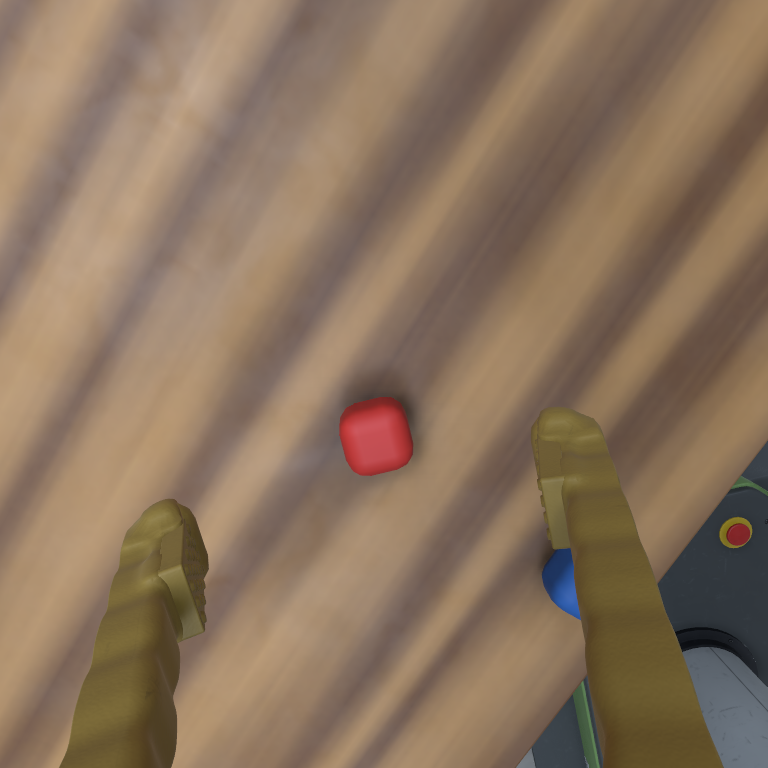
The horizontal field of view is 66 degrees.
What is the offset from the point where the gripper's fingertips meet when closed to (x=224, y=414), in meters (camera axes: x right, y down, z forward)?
(-0.058, -0.019, 0.061)

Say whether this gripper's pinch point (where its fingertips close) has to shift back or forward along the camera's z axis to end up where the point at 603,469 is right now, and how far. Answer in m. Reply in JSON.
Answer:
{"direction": "back", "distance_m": 0.040}

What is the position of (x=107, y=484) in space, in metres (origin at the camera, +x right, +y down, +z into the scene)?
(-0.112, 0.041, 0.236)

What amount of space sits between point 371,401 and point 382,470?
26 mm

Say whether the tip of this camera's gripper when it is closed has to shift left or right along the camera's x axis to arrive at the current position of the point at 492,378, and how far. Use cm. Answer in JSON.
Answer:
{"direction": "right", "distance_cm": 4.8}

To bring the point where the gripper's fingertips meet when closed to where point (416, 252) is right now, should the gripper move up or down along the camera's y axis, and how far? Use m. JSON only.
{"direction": "up", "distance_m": 0.081}

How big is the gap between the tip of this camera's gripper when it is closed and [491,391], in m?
0.085

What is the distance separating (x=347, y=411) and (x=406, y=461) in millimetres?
29

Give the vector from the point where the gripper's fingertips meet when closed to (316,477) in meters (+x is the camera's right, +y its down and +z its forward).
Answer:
(-0.023, 0.007, 0.069)

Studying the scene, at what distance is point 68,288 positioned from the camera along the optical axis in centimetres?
21.9

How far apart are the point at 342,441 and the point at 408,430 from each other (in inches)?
0.97

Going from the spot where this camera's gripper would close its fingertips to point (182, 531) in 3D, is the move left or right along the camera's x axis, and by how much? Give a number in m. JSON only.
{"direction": "left", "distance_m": 0.047}

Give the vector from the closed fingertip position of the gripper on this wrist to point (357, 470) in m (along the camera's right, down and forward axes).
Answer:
(-0.005, 0.000, 0.044)

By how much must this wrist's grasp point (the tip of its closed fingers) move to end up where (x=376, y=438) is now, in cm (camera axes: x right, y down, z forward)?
(0.2, -1.2, 3.9)

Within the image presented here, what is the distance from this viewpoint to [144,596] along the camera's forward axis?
125 millimetres

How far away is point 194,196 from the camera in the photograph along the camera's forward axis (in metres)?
0.214

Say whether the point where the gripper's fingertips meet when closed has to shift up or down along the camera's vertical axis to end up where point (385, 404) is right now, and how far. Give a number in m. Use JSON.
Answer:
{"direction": "up", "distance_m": 0.024}

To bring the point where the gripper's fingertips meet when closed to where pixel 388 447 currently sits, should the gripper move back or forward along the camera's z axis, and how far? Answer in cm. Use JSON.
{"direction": "forward", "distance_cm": 4.0}

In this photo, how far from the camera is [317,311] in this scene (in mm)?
225

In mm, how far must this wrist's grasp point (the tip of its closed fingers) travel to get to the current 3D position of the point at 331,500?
75
